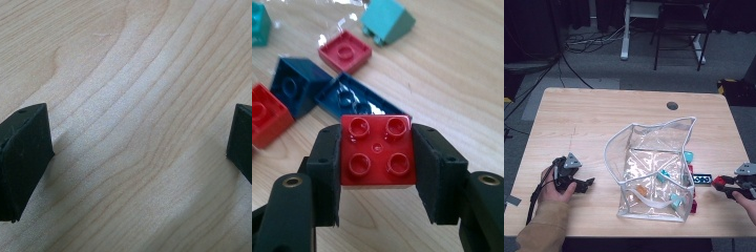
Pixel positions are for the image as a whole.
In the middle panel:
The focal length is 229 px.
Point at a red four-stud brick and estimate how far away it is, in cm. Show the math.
Location: (376, 152)
Edge pixels: (378, 115), (378, 185)
Apparent size = 185 − 115 = 70 px
Actual size ≈ 3.2 cm
Distance = focal length × actual size ÷ apparent size = 229 × 3.2 ÷ 70 = 10.5 cm
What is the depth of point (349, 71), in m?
0.181
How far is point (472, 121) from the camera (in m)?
0.170
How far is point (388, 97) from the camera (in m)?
0.179
